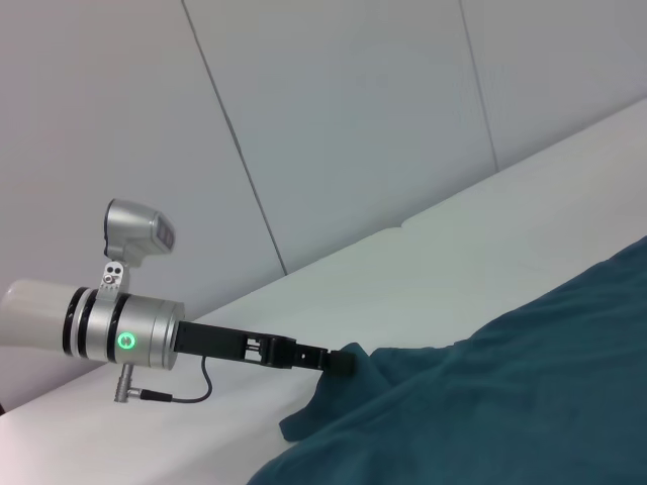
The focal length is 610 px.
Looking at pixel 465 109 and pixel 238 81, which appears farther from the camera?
pixel 465 109

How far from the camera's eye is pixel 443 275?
2.312 feet

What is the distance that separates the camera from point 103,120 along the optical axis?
2.491ft

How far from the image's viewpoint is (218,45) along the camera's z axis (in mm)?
790

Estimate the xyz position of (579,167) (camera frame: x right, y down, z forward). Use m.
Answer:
(0.353, -0.109, 0.870)

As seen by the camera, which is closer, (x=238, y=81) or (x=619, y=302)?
(x=619, y=302)

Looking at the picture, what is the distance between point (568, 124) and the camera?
102.3 cm

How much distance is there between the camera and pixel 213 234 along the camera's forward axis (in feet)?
2.783

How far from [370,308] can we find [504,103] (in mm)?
465

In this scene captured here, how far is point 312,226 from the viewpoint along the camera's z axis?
90.2 centimetres

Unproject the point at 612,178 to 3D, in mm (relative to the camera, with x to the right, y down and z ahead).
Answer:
(364, -85, 795)

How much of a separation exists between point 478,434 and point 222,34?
23.13 inches

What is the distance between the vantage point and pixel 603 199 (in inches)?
29.36

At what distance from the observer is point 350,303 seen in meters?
0.720

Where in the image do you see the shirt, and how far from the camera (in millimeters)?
(505, 405), 451 millimeters

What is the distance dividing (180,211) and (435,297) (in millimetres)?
367

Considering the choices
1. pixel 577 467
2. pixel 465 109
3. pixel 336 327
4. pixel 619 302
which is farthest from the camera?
pixel 465 109

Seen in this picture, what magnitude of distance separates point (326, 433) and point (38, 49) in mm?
551
